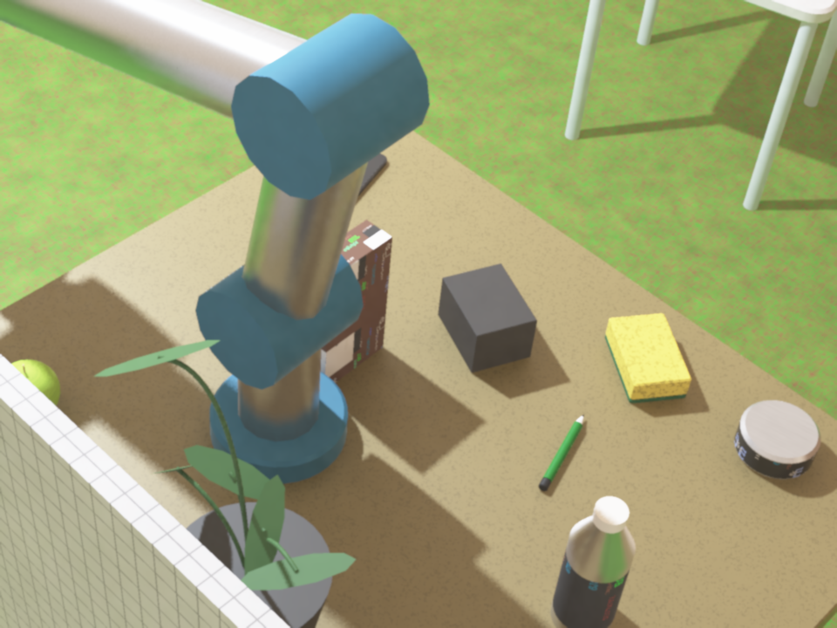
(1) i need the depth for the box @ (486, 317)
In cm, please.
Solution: 157cm
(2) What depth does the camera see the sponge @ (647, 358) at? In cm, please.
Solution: 159cm
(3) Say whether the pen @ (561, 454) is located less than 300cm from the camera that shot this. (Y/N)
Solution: Y
